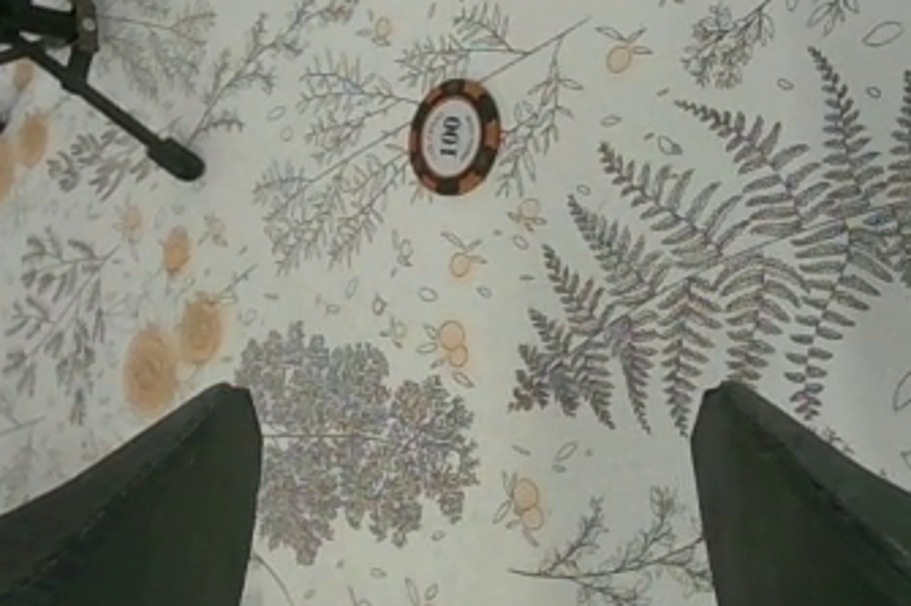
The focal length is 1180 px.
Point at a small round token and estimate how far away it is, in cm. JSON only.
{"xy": [458, 118], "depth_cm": 40.0}
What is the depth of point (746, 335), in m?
0.327
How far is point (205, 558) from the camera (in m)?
0.121
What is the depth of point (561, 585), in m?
0.362
